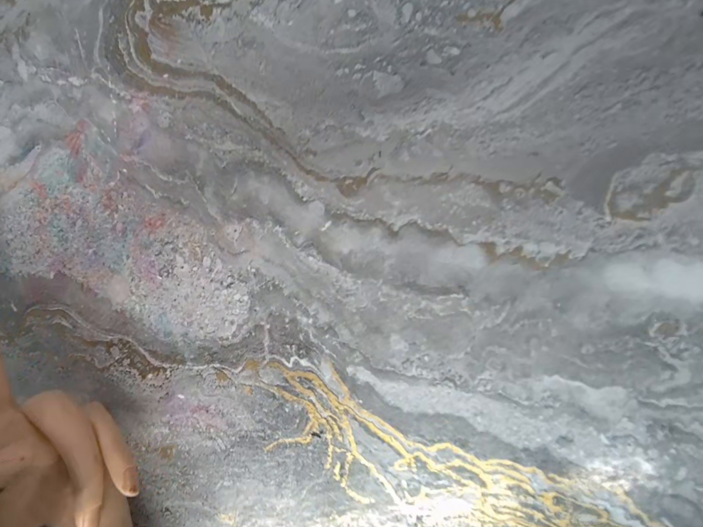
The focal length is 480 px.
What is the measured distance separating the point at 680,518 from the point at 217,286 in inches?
6.98

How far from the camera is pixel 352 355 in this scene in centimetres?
19.4

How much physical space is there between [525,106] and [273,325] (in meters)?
0.113

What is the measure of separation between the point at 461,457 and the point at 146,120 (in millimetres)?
181

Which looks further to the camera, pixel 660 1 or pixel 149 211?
pixel 149 211

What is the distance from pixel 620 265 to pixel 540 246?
0.077 feet

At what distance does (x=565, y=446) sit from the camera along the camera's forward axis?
18.8 centimetres

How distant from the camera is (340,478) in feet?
0.645

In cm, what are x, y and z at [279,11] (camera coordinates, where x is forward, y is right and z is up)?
(19.3, -3.0, 9.0)

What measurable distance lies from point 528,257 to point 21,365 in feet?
0.772

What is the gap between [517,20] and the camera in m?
0.185

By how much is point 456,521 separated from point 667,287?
10.2cm

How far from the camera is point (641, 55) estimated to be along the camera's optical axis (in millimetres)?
182

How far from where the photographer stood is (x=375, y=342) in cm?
19.3

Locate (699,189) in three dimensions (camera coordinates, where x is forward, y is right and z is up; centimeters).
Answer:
(18.1, 10.0, 1.9)

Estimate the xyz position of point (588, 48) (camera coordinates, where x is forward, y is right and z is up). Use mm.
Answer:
(183, 70, 62)

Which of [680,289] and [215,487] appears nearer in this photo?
[680,289]

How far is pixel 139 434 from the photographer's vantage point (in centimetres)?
20.7

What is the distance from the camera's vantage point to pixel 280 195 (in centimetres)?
19.5

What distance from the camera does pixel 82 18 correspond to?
20.1cm
